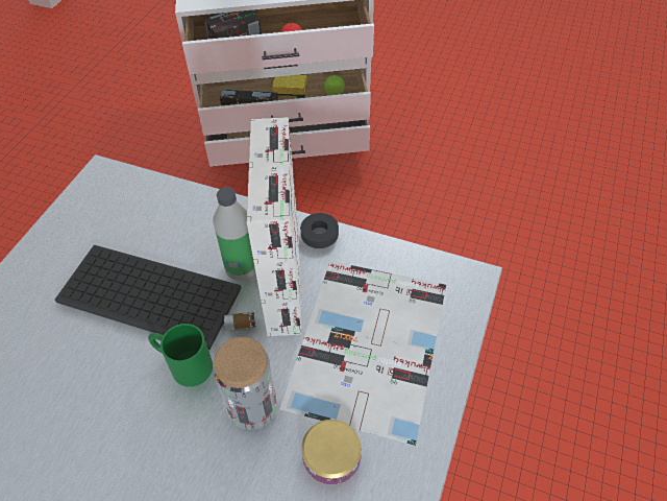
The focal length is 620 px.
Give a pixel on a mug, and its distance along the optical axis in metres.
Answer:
(182, 349), 0.998 metres

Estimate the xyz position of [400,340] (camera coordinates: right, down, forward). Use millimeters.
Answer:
(110, 148, 1023)

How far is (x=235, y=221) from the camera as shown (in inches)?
39.01

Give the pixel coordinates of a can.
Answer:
(331, 451)

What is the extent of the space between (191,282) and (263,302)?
0.646 feet

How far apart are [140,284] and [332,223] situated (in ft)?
1.20

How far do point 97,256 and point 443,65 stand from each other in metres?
2.04

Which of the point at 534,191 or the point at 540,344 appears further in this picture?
the point at 534,191

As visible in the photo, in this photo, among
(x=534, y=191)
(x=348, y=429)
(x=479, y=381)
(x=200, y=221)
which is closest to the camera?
(x=348, y=429)

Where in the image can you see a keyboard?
[148, 293]

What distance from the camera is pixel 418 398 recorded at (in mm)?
960

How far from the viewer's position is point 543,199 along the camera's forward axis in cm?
224.5

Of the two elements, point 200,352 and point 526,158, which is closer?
point 200,352

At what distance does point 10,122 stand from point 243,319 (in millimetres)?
2064

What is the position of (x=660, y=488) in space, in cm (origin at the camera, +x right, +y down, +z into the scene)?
(83.1, 60.7, 162.2)

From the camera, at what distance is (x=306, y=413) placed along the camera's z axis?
945 millimetres

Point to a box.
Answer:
(274, 224)

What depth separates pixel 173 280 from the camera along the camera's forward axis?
3.550ft

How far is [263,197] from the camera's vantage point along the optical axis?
828mm

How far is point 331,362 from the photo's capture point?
999 millimetres

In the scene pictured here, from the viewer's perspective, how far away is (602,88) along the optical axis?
2.63m
